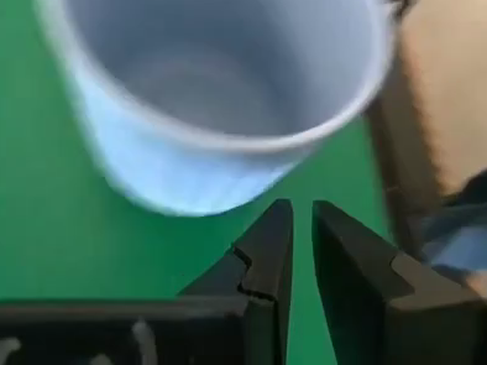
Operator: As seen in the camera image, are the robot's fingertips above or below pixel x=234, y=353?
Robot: In the camera image, the robot's fingertips are above pixel x=234, y=353.
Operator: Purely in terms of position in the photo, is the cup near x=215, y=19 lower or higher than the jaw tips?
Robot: The cup near x=215, y=19 is higher in the photo.
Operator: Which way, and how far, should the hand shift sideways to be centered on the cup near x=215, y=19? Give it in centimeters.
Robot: That's 3.1 centimeters to the left.
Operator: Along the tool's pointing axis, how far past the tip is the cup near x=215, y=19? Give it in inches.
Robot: Looks like 2.8 inches.
